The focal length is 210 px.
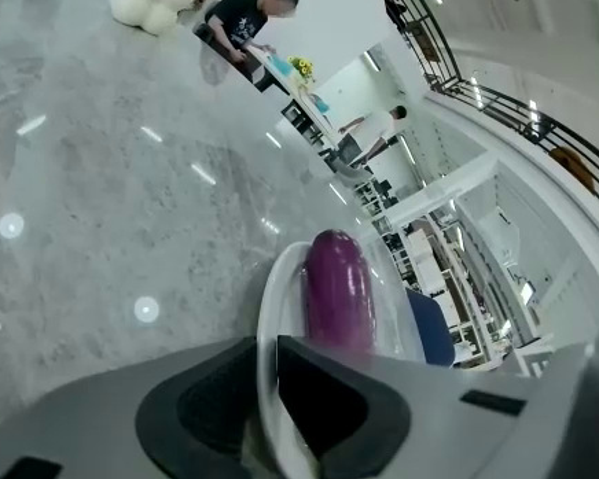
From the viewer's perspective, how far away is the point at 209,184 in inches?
5.67

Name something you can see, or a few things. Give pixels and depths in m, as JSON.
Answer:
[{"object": "eggplant", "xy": [338, 286], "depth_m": 0.141}]

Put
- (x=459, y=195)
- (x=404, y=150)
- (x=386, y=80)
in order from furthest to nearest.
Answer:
(x=404, y=150) > (x=386, y=80) > (x=459, y=195)

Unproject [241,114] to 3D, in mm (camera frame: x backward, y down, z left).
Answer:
(-257, -177, 78)

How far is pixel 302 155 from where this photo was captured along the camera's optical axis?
400 mm

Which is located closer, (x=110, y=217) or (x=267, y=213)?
(x=110, y=217)

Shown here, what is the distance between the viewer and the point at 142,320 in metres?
0.070

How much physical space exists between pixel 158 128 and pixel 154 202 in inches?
2.83

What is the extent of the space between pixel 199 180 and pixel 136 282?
0.089 meters

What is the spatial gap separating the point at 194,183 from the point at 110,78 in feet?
0.386

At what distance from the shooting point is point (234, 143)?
0.203 m

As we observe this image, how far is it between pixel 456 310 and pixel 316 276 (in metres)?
2.558

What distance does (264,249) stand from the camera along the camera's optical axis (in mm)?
163

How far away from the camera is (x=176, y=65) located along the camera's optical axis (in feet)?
0.597

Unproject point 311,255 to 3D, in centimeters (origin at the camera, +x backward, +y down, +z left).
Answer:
(-15.4, 1.2, -0.9)

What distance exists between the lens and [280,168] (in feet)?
0.899

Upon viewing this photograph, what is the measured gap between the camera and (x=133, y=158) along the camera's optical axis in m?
0.097

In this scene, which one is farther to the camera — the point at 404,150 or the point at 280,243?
the point at 404,150
